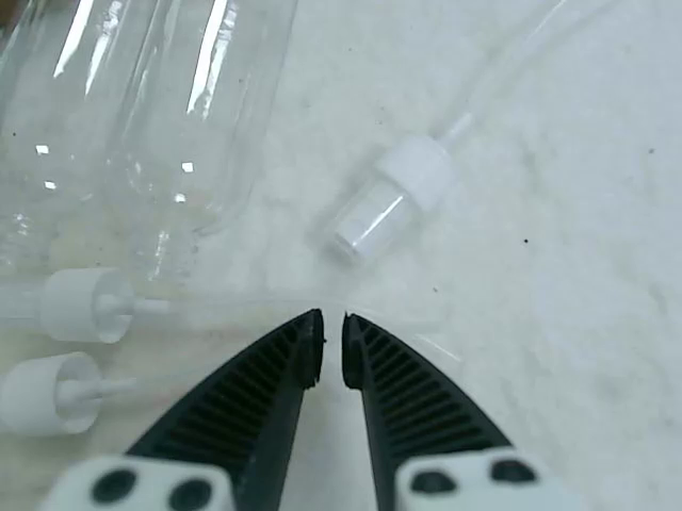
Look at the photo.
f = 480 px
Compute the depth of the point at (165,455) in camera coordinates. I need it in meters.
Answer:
0.082
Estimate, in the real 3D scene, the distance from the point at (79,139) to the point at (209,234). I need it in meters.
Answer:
0.063
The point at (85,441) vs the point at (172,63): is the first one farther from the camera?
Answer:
no
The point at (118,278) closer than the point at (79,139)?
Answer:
yes
